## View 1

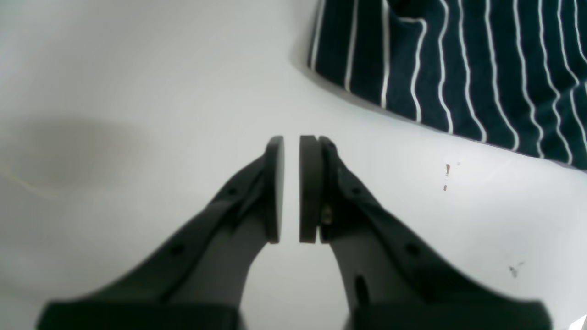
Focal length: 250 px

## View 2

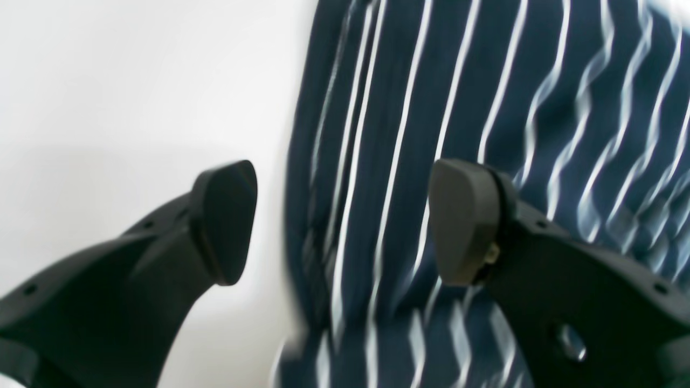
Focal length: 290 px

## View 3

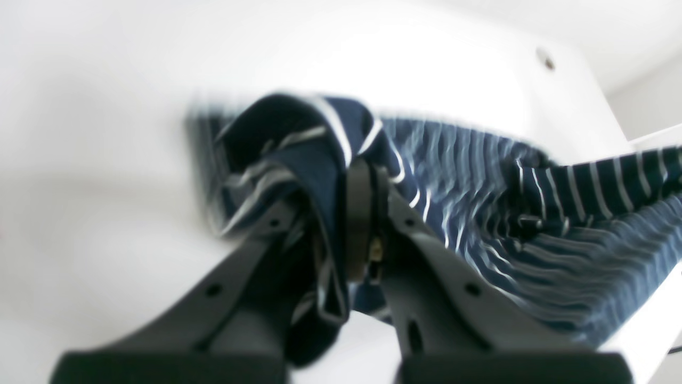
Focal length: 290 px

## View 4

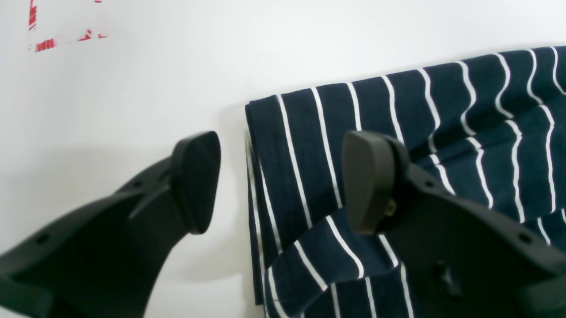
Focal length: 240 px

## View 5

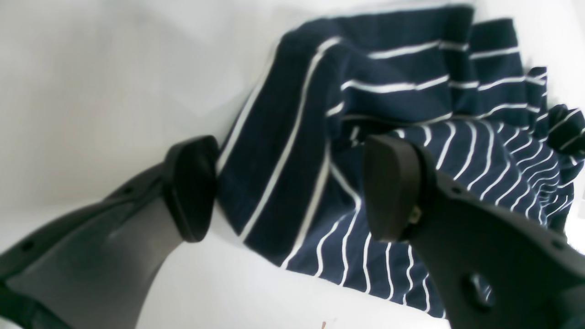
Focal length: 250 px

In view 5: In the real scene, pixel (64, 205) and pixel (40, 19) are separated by 0.067 meters, point to point.
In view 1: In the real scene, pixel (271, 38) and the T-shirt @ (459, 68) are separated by 0.155 meters, point to point.
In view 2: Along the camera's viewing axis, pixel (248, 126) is 0.179 meters out.
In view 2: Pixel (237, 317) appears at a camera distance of 0.186 meters.
